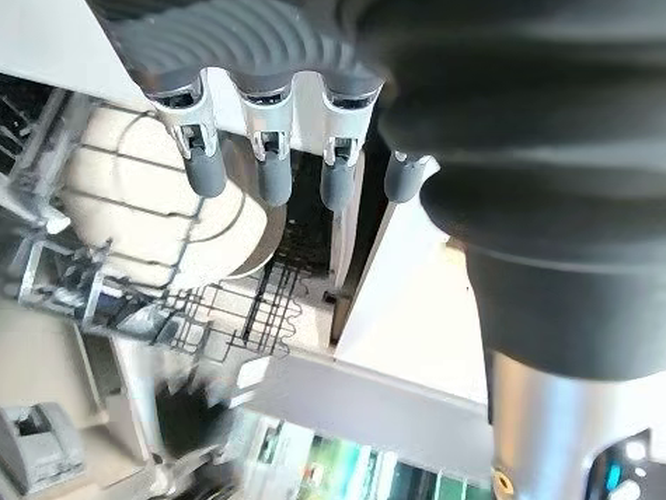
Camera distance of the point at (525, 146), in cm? That's 5.4 cm.
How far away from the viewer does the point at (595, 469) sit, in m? Estimated at 0.077 m.
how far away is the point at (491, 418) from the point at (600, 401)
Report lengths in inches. The distance is about 1.0 in.
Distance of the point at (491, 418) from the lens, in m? It's 0.088 m away.
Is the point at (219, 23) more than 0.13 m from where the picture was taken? No
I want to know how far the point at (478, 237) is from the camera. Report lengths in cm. Estimated at 6.4 cm.
